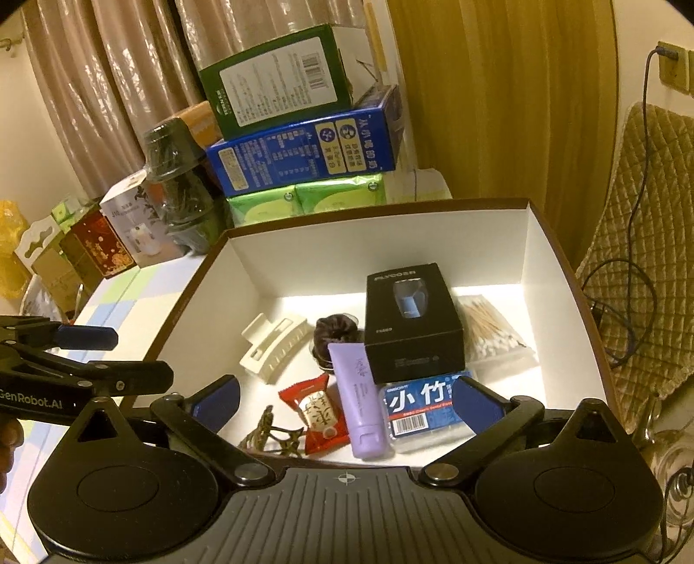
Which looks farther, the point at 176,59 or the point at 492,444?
the point at 176,59

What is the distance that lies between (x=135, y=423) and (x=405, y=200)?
516 millimetres

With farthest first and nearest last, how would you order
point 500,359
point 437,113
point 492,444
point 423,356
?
point 437,113, point 500,359, point 423,356, point 492,444

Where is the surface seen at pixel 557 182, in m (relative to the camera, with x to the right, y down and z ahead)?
(0.484, -0.270, 0.591)

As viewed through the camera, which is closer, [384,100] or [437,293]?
[437,293]

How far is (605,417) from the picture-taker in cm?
6.3

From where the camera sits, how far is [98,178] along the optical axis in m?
1.46

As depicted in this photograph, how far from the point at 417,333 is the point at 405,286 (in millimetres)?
74

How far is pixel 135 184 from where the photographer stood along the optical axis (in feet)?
1.56

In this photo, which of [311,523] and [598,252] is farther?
[598,252]

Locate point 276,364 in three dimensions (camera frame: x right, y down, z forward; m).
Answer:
(-0.074, 0.068, 0.340)

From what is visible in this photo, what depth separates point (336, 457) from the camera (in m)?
0.26

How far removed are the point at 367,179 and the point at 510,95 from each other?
37.6cm

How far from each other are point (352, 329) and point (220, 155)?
0.33 metres

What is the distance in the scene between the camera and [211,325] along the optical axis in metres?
0.33

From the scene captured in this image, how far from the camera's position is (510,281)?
34.1 centimetres

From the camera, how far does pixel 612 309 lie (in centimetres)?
53.9

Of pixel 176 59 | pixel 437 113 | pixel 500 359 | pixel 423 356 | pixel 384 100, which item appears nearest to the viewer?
pixel 423 356

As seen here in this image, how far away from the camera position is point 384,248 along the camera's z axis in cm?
34.0

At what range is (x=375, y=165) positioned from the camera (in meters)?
0.41

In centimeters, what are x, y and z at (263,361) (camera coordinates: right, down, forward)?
(-8.4, 6.2, 32.4)

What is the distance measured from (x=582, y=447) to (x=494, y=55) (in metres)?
0.65

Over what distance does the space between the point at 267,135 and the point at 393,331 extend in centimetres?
32.5
